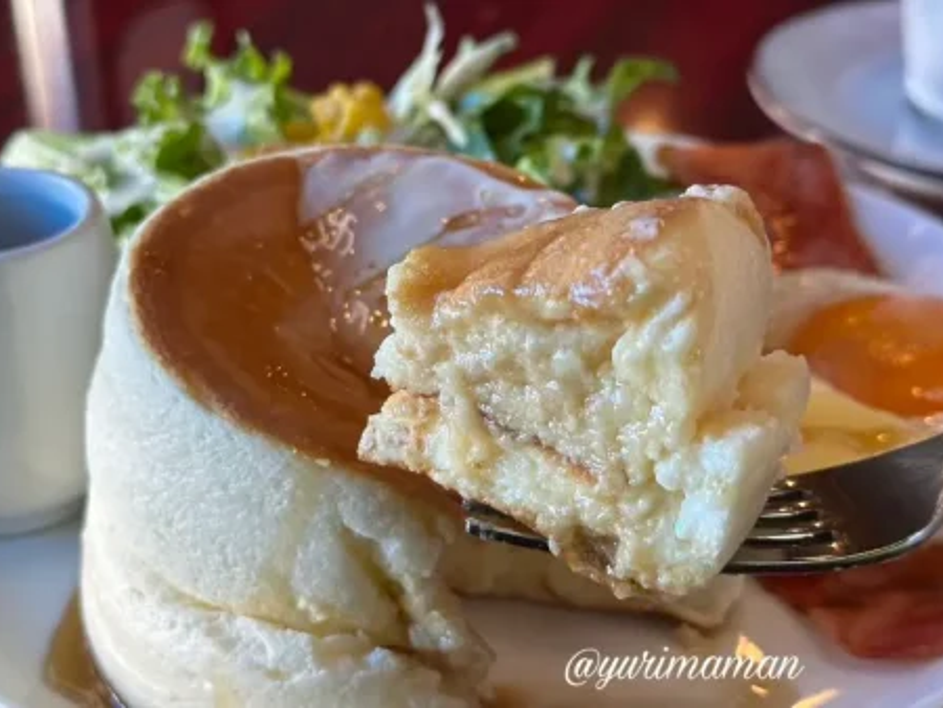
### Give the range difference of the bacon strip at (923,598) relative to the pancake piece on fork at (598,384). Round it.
2 in

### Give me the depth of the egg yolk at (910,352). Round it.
14 in

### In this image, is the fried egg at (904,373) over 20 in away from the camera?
no

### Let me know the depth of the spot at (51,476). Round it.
13 in

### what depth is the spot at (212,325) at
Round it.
12 in

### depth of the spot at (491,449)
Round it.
11 in

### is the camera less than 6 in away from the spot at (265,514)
no

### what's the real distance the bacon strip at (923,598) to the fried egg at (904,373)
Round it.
2 in

